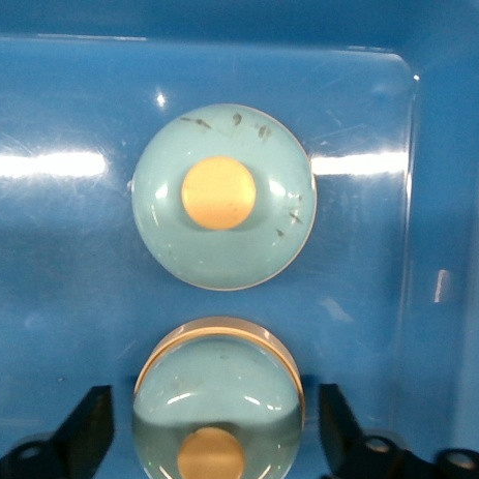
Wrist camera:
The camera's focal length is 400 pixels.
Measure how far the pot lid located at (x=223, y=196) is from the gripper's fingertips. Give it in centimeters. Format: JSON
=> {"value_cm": 9.3}
